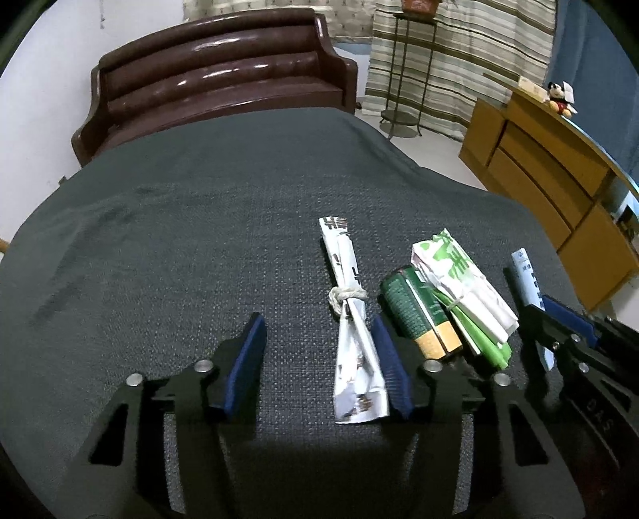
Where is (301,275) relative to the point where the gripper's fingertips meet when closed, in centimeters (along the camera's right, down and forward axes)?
(-1.1, -2.5, 1.3)

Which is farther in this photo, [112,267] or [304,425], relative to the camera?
[112,267]

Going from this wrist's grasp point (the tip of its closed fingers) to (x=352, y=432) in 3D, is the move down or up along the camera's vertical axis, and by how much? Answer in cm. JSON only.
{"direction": "down", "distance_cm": 4.5}

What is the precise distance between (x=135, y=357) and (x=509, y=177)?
150.9 centimetres

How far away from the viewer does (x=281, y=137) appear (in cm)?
29.2

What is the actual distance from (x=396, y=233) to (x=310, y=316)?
0.085 m

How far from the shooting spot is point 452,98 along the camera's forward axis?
4.462ft

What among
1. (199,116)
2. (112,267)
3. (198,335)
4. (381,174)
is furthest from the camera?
(199,116)

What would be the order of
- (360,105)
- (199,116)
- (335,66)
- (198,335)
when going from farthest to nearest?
(360,105), (335,66), (199,116), (198,335)

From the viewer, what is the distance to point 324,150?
0.276 m

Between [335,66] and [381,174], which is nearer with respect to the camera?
[381,174]

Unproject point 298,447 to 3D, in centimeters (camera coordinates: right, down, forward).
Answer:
(-1.0, 8.5, 8.7)

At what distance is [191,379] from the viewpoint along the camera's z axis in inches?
2.53

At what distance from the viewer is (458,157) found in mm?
1424

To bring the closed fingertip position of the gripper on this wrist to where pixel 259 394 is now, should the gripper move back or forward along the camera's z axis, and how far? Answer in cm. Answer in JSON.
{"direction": "back", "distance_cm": 2.9}

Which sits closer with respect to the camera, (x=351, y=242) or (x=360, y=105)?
(x=351, y=242)

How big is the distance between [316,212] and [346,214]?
0.022 meters

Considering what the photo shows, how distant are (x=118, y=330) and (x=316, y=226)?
6.05 inches

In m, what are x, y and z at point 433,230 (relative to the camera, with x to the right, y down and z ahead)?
(0.083, -0.021, 0.169)

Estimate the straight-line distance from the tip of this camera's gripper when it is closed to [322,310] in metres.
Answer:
0.007

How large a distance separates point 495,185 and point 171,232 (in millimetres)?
1532

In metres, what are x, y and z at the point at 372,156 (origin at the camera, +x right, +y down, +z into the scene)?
(0.063, -0.125, 0.280)

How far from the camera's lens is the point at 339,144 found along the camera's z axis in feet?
0.949

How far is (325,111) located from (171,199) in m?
0.295

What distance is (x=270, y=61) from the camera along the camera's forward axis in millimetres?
1320

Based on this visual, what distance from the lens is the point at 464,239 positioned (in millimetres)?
165

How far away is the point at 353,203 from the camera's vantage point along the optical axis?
183 millimetres
